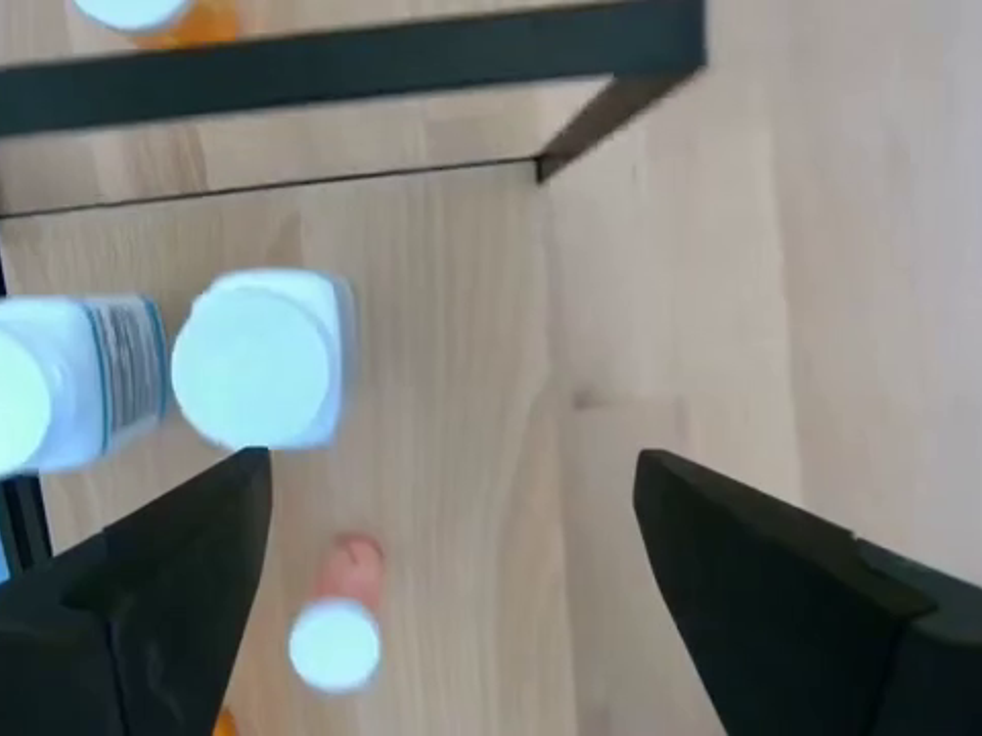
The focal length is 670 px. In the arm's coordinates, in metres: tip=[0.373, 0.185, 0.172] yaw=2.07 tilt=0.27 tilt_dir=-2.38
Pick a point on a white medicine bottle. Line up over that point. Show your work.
White medicine bottle: pixel (33, 385)
Going straight down, the gripper lands at: (449, 377)
Error right in the image ≈ -0.103 m
Error up in the image ≈ 0.007 m
Image right, in the arm's axes = (cos(yaw), sin(yaw)) = (cos(2.07), sin(2.07)) = (-0.479, 0.878)
Image up, in the arm's axes = (-sin(yaw), cos(yaw)) = (-0.878, -0.479)
Move = error right × image right + error up × image up = -0.103 × (-0.479, 0.878) + 0.007 × (-0.878, -0.479) = (0.043, -0.094) m
Goal = tip + move = (0.373, 0.185) + (0.043, -0.094) = (0.416, 0.091) m
Distance to move = √(0.043² + (-0.094)²) = 0.103 m
Lined up before the move (within 0.02 m)? 0.103 ≥ 0.02, so no
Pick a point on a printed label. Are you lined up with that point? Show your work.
Printed label: pixel (123, 317)
Going straight down, the gripper lands at: (449, 377)
Error right in the image ≈ -0.104 m
Error up in the image ≈ 0.022 m
Image right, in the arm's axes = (cos(yaw), sin(yaw)) = (cos(2.07), sin(2.07)) = (-0.479, 0.878)
Image up, in the arm's axes = (-sin(yaw), cos(yaw)) = (-0.878, -0.479)
Move = error right × image right + error up × image up = -0.104 × (-0.479, 0.878) + 0.022 × (-0.878, -0.479) = (0.030, -0.102) m
Goal = tip + move = (0.373, 0.185) + (0.030, -0.102) = (0.403, 0.083) m
Distance to move = √(0.030² + (-0.102)²) = 0.106 m
Lined up (within 0.02 m)? 0.106 ≥ 0.02, so no
